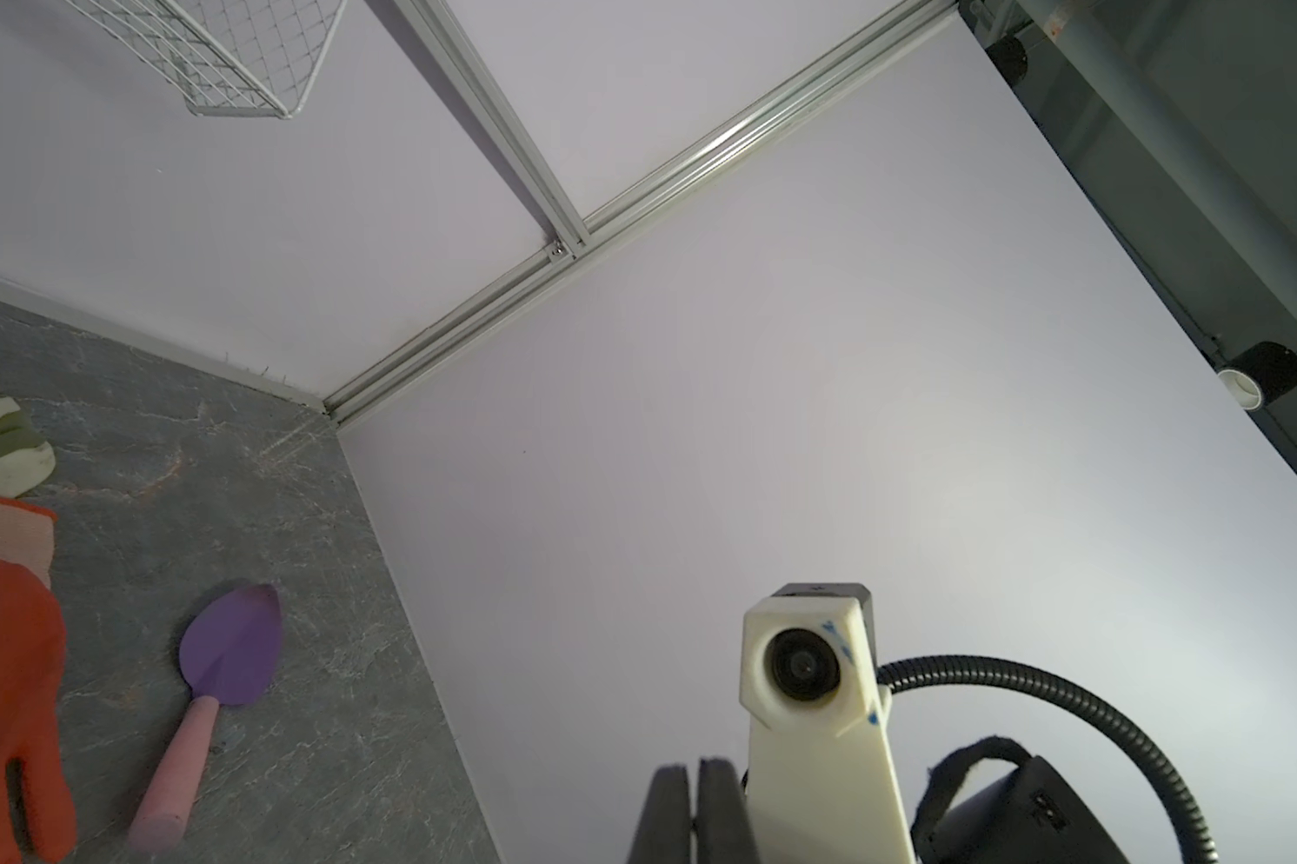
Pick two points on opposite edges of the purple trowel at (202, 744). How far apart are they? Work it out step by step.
True size ≈ 19.5 cm
Edge pixels: (176, 843), (246, 585)
Size in the image = √((246 - 176)² + (843 - 585)²) = 267 px
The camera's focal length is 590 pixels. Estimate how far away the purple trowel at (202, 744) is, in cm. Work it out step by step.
Distance = focal length × true size / size in the image = 590 × 19.5 / 267 = 43.1 cm
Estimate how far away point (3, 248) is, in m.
0.449
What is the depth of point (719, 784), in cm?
8.4
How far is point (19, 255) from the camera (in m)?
0.459
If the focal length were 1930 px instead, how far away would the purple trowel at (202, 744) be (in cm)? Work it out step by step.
Distance = focal length × true size / size in the image = 1930 × 19.5 / 267 = 141.0 cm
